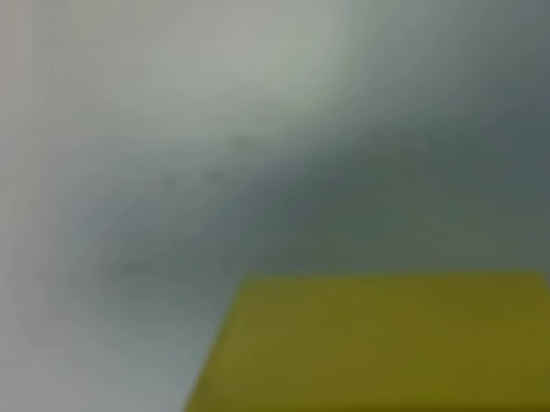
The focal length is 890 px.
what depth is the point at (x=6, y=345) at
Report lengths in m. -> That's 0.169 m.
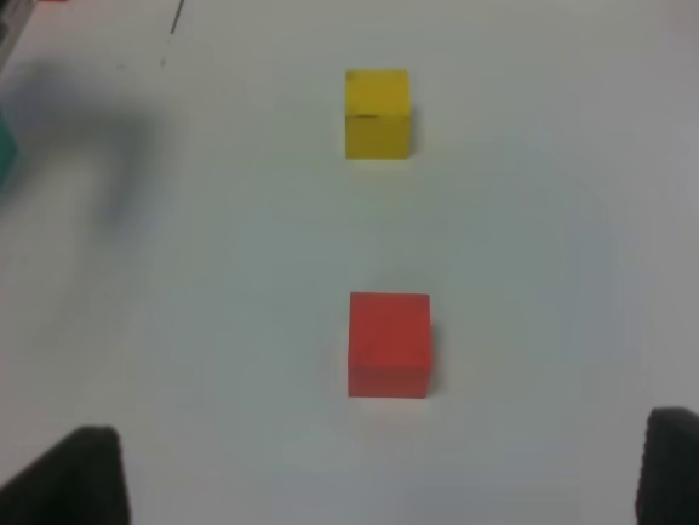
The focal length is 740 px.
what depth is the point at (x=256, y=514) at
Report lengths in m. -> That's 0.345 m.
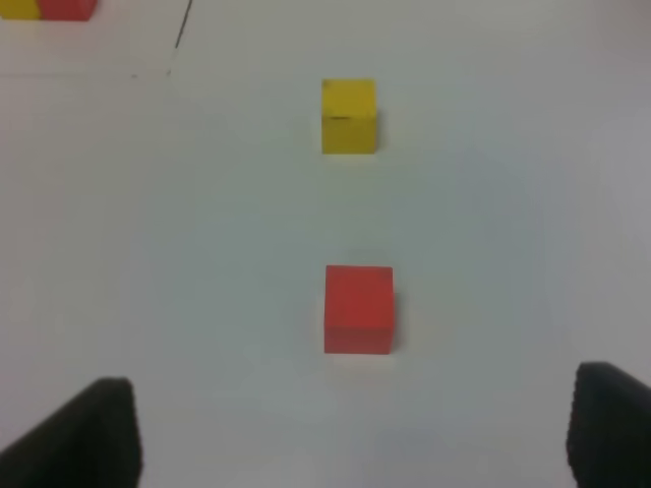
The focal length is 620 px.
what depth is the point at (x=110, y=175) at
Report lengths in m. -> That's 0.463 m.
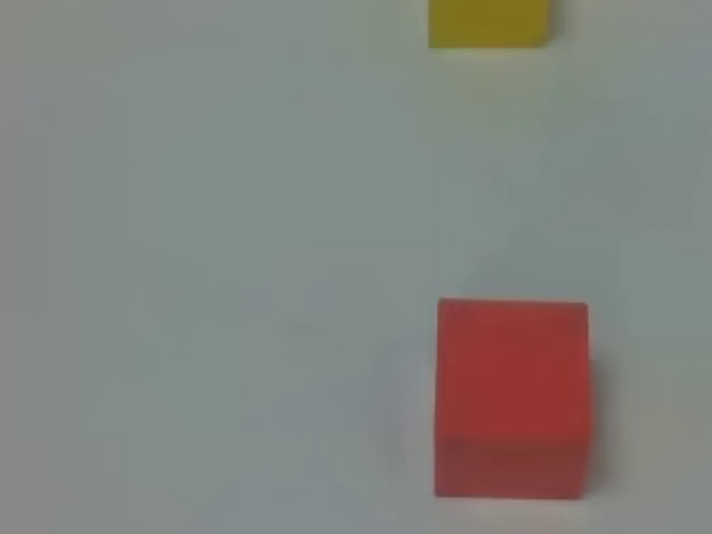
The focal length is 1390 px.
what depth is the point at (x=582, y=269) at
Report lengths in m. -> That's 0.423 m.
